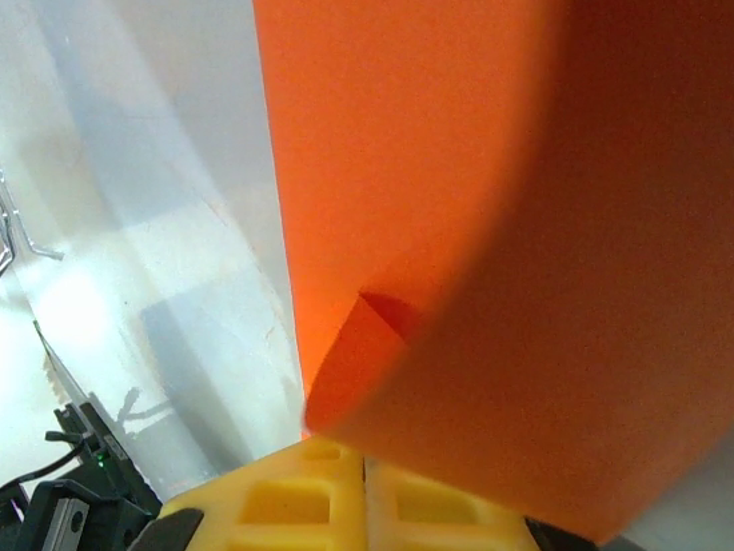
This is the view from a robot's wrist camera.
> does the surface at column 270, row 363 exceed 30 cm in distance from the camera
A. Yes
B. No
B. No
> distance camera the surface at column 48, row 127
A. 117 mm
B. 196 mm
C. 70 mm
B. 196 mm
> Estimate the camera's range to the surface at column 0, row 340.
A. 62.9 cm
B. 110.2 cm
A. 62.9 cm
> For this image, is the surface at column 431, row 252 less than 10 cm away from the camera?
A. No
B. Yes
B. Yes
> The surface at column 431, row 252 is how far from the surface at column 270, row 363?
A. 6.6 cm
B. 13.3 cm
A. 6.6 cm
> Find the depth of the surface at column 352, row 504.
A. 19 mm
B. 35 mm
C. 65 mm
C. 65 mm
